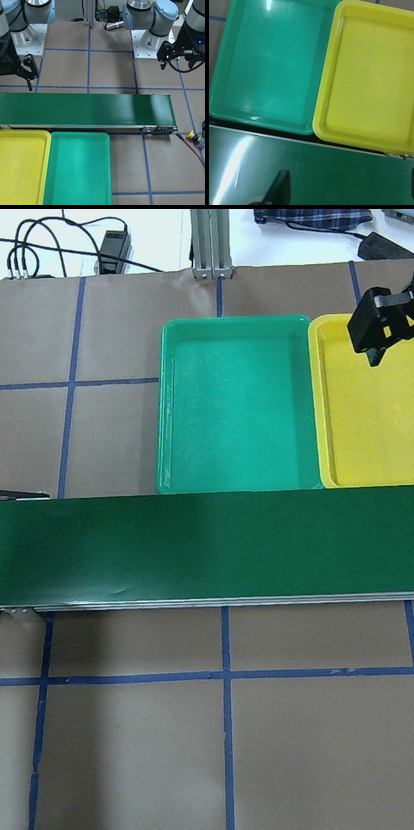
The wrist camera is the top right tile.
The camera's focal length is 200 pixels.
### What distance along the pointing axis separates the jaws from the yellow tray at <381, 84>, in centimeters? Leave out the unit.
32.6

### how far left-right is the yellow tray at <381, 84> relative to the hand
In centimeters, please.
9.9 to the right

